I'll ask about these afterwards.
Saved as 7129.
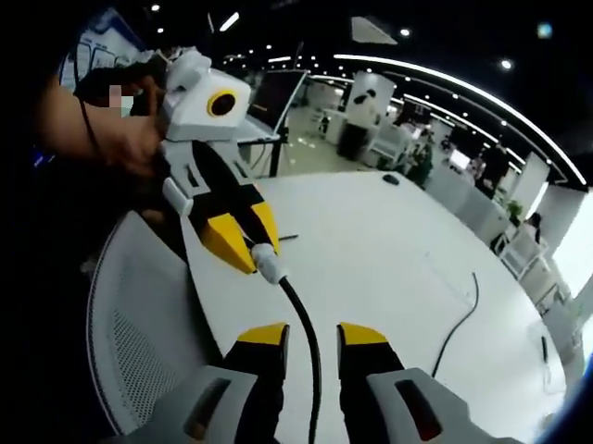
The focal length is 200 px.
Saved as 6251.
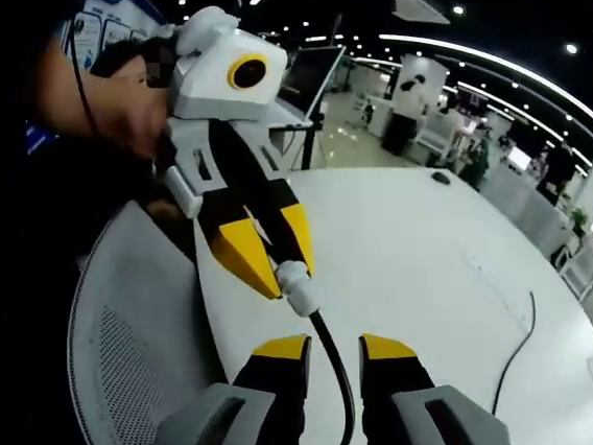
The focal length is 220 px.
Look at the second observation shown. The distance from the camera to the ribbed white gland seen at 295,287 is 0.116 m.
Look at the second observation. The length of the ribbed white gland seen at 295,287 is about 0.034 m.
